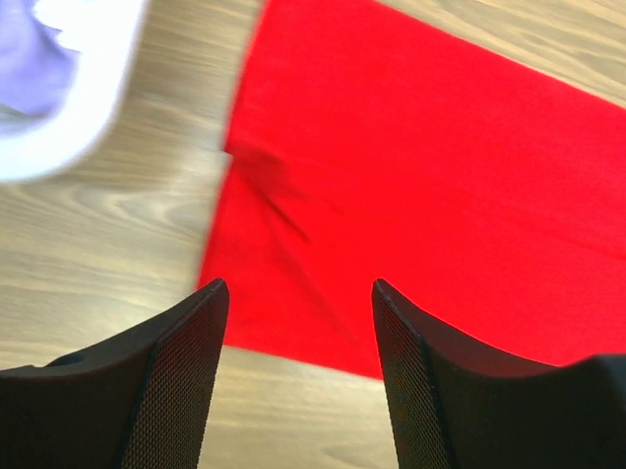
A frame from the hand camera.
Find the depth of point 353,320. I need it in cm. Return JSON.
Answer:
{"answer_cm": 26}
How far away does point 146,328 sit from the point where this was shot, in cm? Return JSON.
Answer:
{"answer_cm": 10}
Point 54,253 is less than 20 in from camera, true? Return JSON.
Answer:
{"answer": true}
